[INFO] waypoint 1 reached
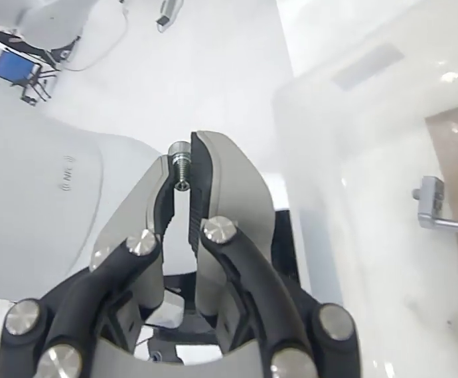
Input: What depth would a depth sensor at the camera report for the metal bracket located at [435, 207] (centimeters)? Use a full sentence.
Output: The distance from the camera to the metal bracket located at [435, 207] is 30.3 centimeters.
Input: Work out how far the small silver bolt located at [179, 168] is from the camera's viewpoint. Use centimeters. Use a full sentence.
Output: Relative to the camera, the small silver bolt located at [179, 168] sits at a depth of 12.2 centimeters.
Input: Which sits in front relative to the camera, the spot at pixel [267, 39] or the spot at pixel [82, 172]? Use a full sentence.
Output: Of the spot at pixel [267, 39] and the spot at pixel [82, 172], the one in front from the camera's view is the spot at pixel [82, 172].
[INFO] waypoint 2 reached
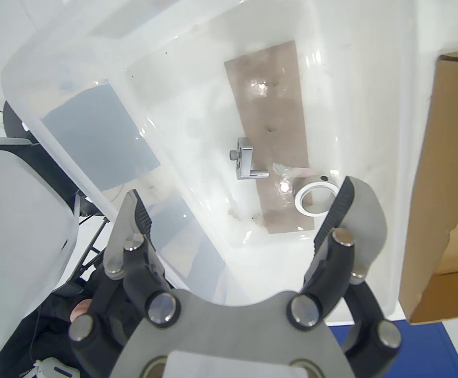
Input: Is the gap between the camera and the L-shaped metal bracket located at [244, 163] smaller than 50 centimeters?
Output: Yep.
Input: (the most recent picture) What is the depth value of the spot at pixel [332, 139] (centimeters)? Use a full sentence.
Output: The spot at pixel [332, 139] lies at roughly 18.2 centimeters from the camera.
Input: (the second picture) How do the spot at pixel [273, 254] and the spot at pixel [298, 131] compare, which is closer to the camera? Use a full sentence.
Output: Of the spot at pixel [273, 254] and the spot at pixel [298, 131], the one in front from the camera's view is the spot at pixel [298, 131].
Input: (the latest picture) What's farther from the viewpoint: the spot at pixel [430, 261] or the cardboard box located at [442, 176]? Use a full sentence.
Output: Measured from the camera, the farther of the spot at pixel [430, 261] and the cardboard box located at [442, 176] is the spot at pixel [430, 261].
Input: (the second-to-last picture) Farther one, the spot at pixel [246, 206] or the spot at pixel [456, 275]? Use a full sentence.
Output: Of the spot at pixel [246, 206] and the spot at pixel [456, 275], the one with the larger depth is the spot at pixel [456, 275].
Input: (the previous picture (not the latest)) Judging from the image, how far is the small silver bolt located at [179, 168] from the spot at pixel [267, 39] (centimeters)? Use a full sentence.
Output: The straight-line distance between the small silver bolt located at [179, 168] and the spot at pixel [267, 39] is 169.4 centimeters.
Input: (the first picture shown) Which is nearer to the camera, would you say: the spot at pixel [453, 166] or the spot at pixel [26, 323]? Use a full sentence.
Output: In the comparison between the spot at pixel [453, 166] and the spot at pixel [26, 323], the closer to the camera is the spot at pixel [26, 323].
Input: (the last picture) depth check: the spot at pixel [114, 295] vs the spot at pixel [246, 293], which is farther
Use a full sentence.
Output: Between the spot at pixel [246, 293] and the spot at pixel [114, 295], the one that lies farther from the camera is the spot at pixel [246, 293].
